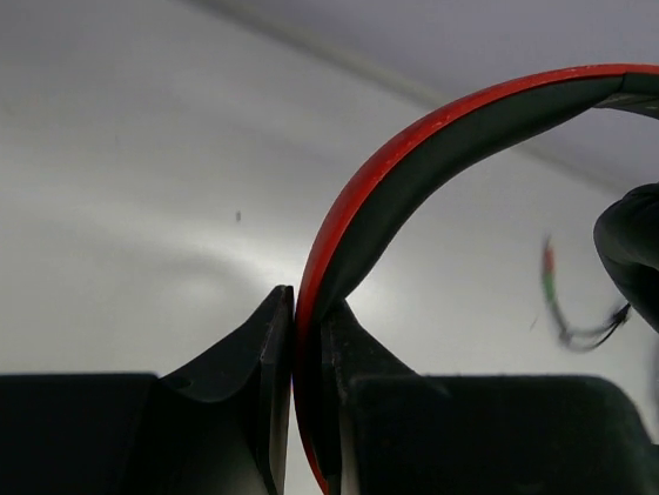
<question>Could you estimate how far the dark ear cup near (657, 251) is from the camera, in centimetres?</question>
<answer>~13.3 cm.</answer>
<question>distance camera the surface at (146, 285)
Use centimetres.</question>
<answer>~33.5 cm.</answer>
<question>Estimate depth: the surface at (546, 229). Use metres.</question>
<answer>~0.528 m.</answer>
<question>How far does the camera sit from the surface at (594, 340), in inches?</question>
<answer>~21.3 in.</answer>
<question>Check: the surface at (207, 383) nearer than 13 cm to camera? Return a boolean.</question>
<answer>True</answer>
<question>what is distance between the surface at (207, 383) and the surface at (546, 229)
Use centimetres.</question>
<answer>~53.1 cm.</answer>
